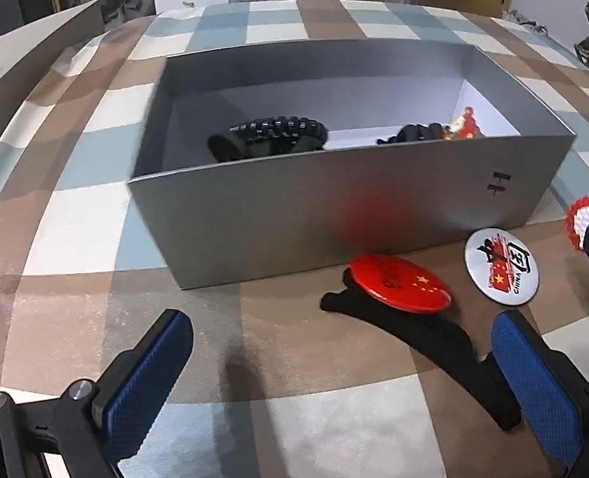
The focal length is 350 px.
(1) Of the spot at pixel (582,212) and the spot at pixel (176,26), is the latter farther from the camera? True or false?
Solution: true
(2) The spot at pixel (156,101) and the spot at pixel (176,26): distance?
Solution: around 12.5 inches
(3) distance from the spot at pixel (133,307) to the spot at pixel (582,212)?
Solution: around 7.5 inches
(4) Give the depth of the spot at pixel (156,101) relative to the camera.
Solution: around 5.3 inches
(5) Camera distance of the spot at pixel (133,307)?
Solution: around 5.7 inches
